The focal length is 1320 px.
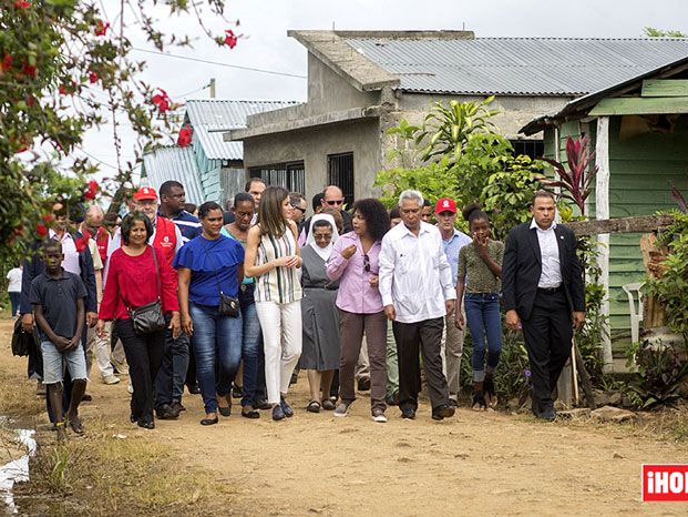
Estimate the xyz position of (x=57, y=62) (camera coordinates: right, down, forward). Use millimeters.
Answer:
(-1399, -953, 6459)

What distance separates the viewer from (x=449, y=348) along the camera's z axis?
12142 mm

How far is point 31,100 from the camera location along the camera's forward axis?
5.72 metres

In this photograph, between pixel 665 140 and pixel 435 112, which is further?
pixel 435 112

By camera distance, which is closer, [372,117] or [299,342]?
[299,342]

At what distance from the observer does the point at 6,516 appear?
27.4 feet

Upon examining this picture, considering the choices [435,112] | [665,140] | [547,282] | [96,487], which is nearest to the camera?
[96,487]

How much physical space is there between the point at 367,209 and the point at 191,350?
2.22 m

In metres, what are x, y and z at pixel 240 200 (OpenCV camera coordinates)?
(-0.92, -0.52, 11.78)

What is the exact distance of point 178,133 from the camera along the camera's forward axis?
19.6 feet

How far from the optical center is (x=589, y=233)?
11922mm

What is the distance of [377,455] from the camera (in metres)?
9.48

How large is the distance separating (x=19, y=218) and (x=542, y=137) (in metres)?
14.1

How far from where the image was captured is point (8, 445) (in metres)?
10.9

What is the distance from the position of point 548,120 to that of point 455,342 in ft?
11.8

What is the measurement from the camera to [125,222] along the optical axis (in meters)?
10.3

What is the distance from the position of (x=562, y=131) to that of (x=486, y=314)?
3643 mm

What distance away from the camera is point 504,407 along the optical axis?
1233cm

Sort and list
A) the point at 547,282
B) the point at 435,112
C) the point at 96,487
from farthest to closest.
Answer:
the point at 435,112 > the point at 547,282 > the point at 96,487

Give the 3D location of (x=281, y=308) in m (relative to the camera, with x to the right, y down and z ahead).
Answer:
(-0.54, 0.43, 11.42)

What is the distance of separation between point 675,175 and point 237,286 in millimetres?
6032

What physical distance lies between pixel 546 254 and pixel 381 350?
163 centimetres

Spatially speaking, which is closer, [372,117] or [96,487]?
[96,487]
